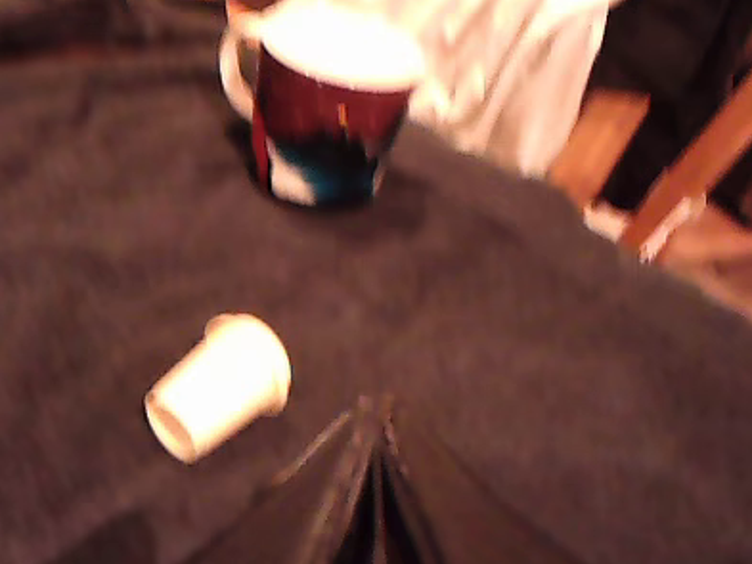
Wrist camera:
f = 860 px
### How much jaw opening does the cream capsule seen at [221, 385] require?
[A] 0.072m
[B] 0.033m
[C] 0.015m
[B]

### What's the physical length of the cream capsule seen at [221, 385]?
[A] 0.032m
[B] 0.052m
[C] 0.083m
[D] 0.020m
[B]

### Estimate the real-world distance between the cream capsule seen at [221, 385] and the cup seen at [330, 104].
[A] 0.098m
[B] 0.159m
[B]

